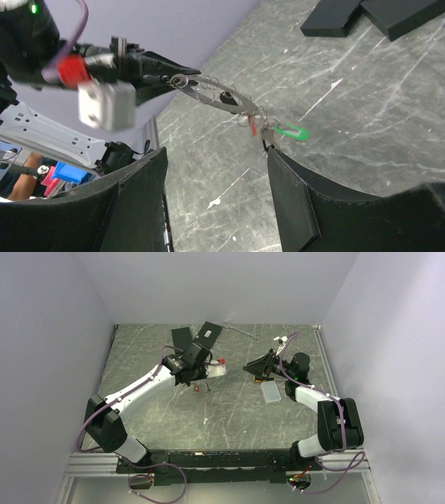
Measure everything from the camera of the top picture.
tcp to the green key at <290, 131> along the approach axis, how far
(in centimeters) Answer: 15.9 cm along the approach axis.
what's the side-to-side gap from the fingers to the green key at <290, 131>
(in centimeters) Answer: It's 11.3 cm right.
